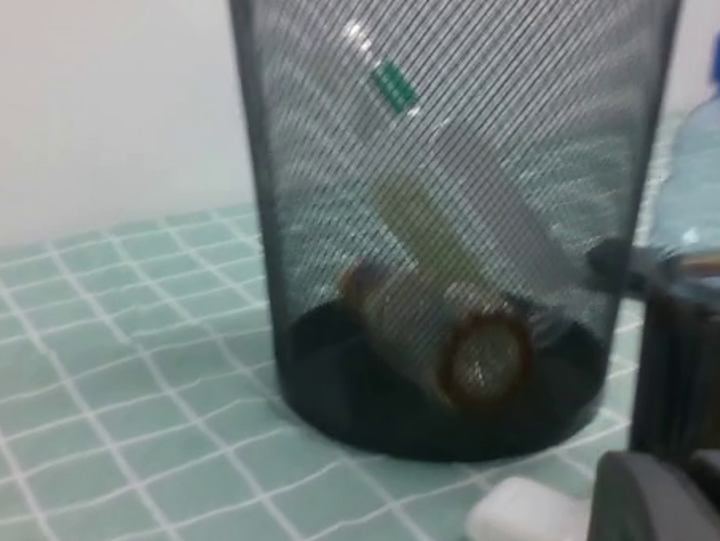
For this photo, is the point at (x=345, y=118) or the point at (x=61, y=304) closer to the camera?
Options: the point at (x=61, y=304) | the point at (x=345, y=118)
-> the point at (x=345, y=118)
Quick one: depth of the brown bottle at pixel (x=439, y=332)?
Options: 0.090 meters | 0.447 meters | 0.154 meters | 0.262 meters
-> 0.447 meters
What distance is there between the point at (x=375, y=131) and the brown bottle at pixel (x=439, y=332)?
Options: 0.669 meters | 0.353 meters | 0.186 meters | 0.098 meters
-> 0.098 meters
How far do you reckon the point at (x=50, y=463) is from the point at (x=668, y=425)?
Options: 0.196 meters | 0.291 meters | 0.638 meters | 0.431 meters
-> 0.291 meters
i need the depth for the point at (x=50, y=463)
Options: 0.471 meters | 0.226 meters
-> 0.471 meters
Checking: how far is the point at (x=383, y=318) from my camera right now?
Options: 0.789 meters | 0.258 meters | 0.451 meters
-> 0.451 meters
How far from the camera would you say the point at (x=668, y=425) is?
Options: 0.714 meters | 0.240 meters | 0.414 meters | 0.139 meters
-> 0.414 meters
Next, the distance between the point at (x=299, y=471) and the point at (x=345, y=118).
Options: 0.110 meters | 0.169 meters
-> 0.169 meters
